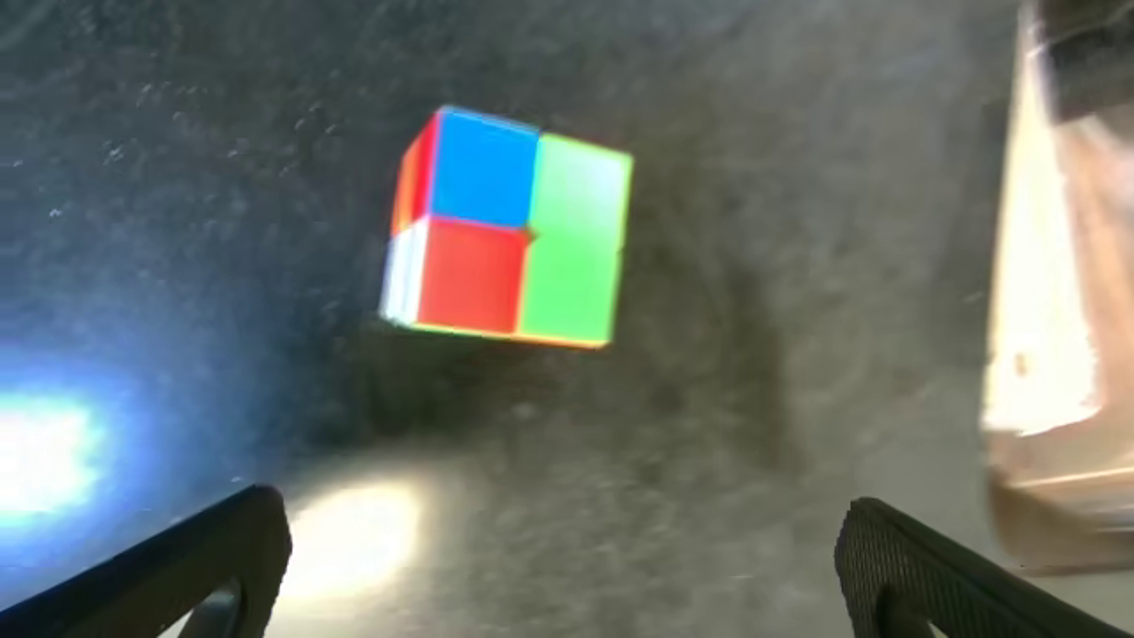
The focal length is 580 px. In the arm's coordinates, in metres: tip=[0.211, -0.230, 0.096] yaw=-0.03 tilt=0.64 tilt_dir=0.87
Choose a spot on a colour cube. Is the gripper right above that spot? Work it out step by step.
Colour cube: at (514, 192)
Spot straight below the gripper: (448, 419)
Error right in the picture ≈ 0.002 m
Error up in the picture ≈ 0.061 m
Picture right, in the arm's axes = (cos(yaw), sin(yaw)) = (cos(-0.03), sin(-0.03)) = (1.000, -0.030)
Picture up, in the arm's axes = (-sin(yaw), cos(yaw)) = (0.030, 1.000)
Move = error right * picture right + error up * picture up = 0.002 * (1.000, -0.030) + 0.061 * (0.030, 1.000) = (0.004, 0.061) m
Target = tip + move = (0.211, -0.230) + (0.004, 0.061) = (0.215, -0.169) m
Length of the move = sqrt(0.004^2 + 0.061^2) = 0.061 m
Lined up (within 0.02 m)? 0.061 >= 0.02, so no
